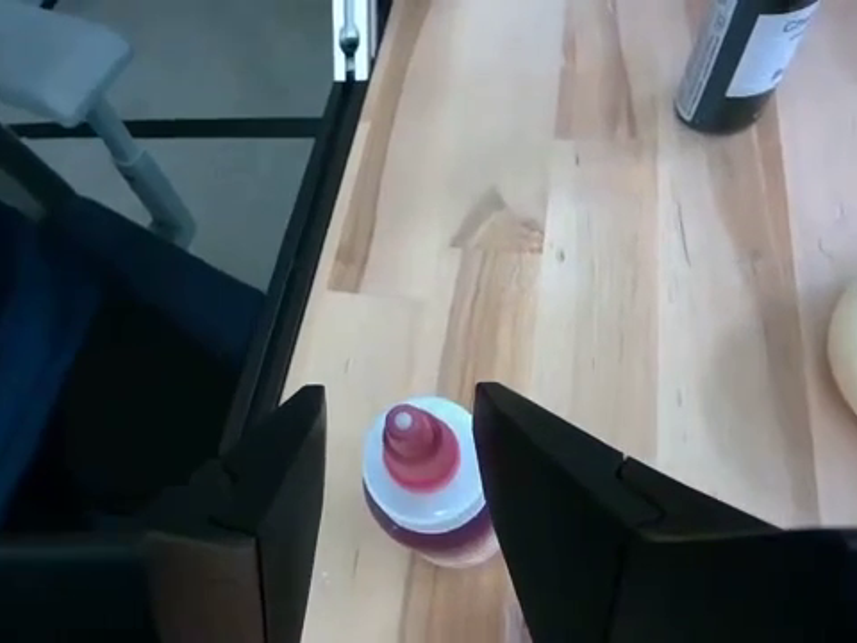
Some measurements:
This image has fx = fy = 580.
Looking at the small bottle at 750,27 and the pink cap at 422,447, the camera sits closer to the pink cap.
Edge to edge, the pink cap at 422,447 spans 15 mm.
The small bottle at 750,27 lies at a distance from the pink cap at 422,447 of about 198 mm.
